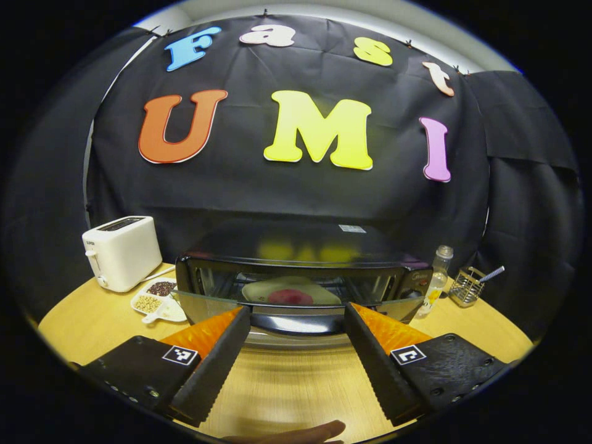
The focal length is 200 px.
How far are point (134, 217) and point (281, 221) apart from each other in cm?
41.8

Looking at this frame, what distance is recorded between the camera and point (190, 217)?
0.500m

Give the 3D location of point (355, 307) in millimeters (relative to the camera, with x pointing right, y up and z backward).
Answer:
(44, -73, -131)

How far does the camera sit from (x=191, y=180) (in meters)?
0.484

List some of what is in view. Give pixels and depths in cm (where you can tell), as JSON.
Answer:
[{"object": "lowered glass door", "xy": [288, 311]}, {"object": "divided snack dish", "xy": [158, 300], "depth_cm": 29.6}, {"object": "electric oven", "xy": [302, 272], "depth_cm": 18.9}]

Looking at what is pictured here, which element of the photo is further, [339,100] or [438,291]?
[339,100]

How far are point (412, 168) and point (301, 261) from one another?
552 mm

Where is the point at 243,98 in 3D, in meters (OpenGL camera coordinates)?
(-0.162, 0.428, -0.475)

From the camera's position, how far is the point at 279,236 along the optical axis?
0.290m

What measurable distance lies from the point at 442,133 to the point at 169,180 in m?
0.934

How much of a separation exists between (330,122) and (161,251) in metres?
0.678

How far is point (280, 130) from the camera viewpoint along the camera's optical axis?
494 mm

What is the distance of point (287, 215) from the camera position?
1.718ft

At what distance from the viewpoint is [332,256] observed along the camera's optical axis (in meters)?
0.221

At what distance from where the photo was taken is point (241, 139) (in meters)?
0.487

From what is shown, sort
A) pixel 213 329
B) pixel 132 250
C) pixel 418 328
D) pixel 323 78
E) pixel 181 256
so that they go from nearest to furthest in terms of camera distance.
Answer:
pixel 213 329
pixel 181 256
pixel 418 328
pixel 132 250
pixel 323 78

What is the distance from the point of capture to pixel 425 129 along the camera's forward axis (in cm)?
51.1

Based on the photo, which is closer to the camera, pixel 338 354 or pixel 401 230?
pixel 338 354
